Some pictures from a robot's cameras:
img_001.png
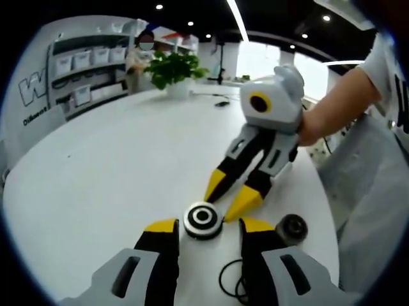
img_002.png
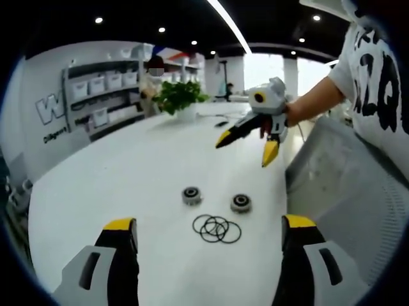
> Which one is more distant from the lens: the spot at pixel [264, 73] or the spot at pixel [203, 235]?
spot at pixel [264, 73]
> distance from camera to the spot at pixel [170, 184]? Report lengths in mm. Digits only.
327
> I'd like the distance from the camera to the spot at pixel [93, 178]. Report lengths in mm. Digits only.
359
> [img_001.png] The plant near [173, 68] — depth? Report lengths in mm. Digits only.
577
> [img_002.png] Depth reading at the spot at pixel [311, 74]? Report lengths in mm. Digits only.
3125
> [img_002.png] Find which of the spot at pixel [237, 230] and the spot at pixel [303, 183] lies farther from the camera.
spot at pixel [303, 183]
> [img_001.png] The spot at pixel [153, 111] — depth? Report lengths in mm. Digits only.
501
